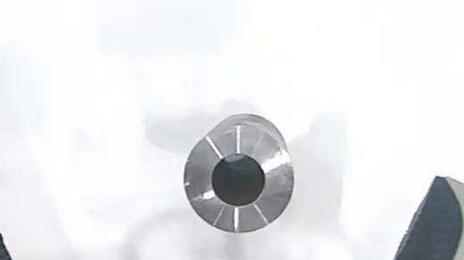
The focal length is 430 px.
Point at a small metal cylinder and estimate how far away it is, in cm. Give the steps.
Position in the image: (238, 185)
Edge pixels: (200, 217), (281, 136)
Size in the image = √((281 − 200)² + (217 − 136)²) = 115 px
Actual size ≈ 3.8 cm
Distance = focal length × actual size / size in the image = 430 × 3.8 / 115 = 14.2 cm
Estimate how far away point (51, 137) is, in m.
0.205
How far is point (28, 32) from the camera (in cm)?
19.4
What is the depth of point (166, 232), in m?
0.210
